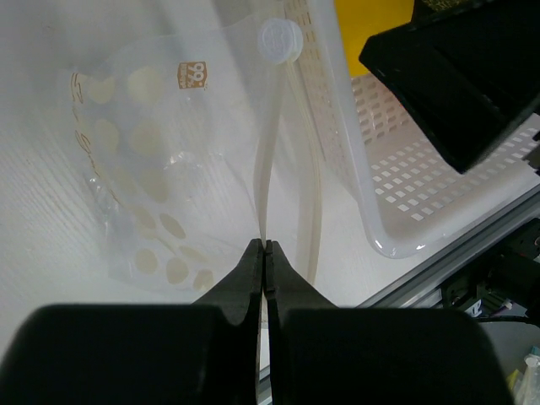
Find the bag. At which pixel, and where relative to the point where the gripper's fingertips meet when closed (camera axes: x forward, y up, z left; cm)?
[143, 170], offset (9.3, 4.6, 9.2)

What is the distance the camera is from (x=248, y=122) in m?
0.260

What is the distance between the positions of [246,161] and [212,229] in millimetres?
65

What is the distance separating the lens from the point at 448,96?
0.128 m

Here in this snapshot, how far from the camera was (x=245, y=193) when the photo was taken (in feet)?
0.916

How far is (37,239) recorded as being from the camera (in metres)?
0.227

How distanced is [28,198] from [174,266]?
0.114 meters

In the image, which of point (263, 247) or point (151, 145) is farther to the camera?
point (151, 145)

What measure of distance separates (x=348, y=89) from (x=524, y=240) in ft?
1.516

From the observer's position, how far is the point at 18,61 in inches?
7.62

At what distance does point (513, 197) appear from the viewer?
0.445 m

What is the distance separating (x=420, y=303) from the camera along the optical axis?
43.6 centimetres

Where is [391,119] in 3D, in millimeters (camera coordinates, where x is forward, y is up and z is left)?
(314, 83, -116)

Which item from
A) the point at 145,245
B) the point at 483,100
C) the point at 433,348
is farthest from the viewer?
the point at 145,245

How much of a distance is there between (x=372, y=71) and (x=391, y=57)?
0.037 ft

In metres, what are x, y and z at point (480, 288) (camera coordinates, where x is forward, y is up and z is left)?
(0.468, -0.119, -0.301)

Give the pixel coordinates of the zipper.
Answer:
(263, 185)

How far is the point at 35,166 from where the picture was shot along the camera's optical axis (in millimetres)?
213

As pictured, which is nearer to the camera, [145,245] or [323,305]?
[323,305]
